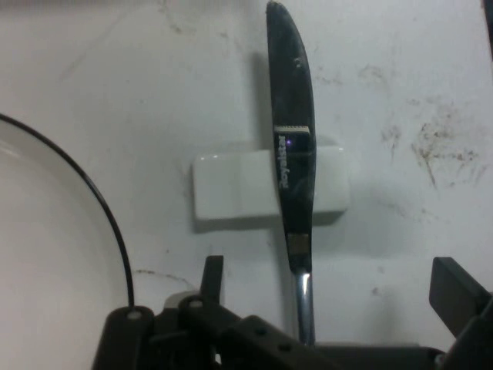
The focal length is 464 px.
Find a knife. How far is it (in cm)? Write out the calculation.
Position in the image: (292, 147)
Edge pixels: (275, 173), (315, 170)
Span in pixels = sqrt((315 - 275)**2 + (173 - 170)**2) = 40 px
True span ~ 1.7 cm
Distance = focal length * true span / span in pixels = 464 * 1.7 / 40 = 19.7 cm
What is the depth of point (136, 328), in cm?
11.4
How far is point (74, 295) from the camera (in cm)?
21.8
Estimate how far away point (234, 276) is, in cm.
22.0
